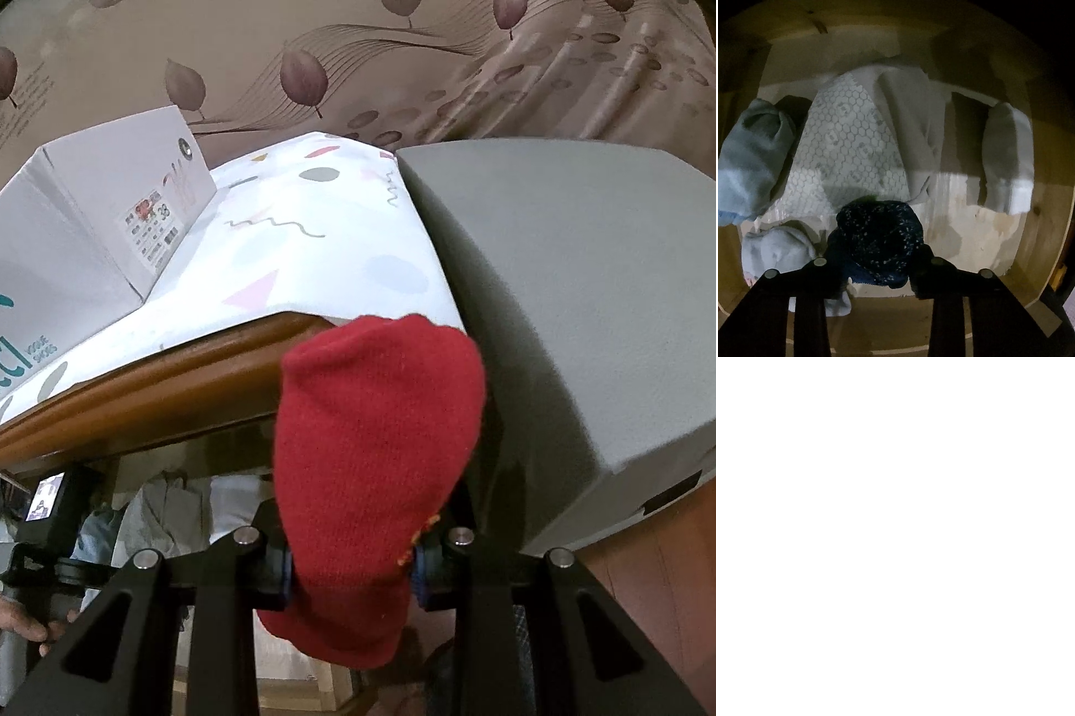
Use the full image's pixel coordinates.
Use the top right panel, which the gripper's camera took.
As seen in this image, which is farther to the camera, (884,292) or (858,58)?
(884,292)

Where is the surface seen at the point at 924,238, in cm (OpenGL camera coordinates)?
(2.7, -5.5, -14.9)

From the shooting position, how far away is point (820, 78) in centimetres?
11.7

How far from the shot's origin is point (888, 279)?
0.082 meters

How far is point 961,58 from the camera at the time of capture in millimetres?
133

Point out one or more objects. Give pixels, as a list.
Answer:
- open wooden drawer (1045, 176)

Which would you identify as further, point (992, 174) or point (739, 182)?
point (992, 174)

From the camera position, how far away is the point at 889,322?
13.4 centimetres

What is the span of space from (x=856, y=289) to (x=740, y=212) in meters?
0.137

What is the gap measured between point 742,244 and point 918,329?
0.211 m

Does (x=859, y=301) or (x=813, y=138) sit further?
(x=859, y=301)

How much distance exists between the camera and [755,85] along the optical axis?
0.340ft

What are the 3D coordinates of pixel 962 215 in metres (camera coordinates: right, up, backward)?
(0.064, -0.035, -0.153)

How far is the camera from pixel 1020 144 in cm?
10.5

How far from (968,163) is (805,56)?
183 millimetres

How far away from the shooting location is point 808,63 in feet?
0.369

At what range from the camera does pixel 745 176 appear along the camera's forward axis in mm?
74

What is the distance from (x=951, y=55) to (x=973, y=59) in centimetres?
2.9
